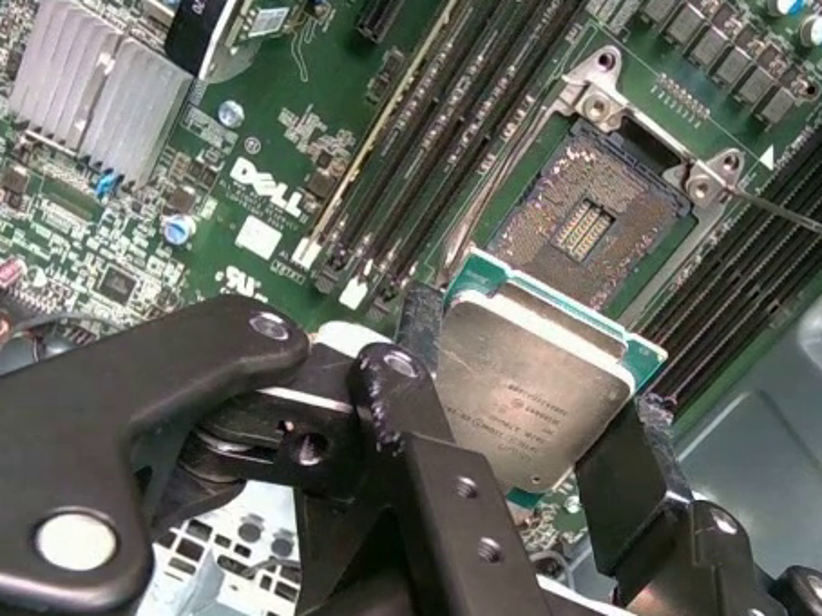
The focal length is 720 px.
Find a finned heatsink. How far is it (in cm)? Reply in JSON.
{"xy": [93, 89], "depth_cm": 22.3}
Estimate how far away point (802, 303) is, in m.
0.27
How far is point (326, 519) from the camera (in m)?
0.11
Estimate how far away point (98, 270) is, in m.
0.26
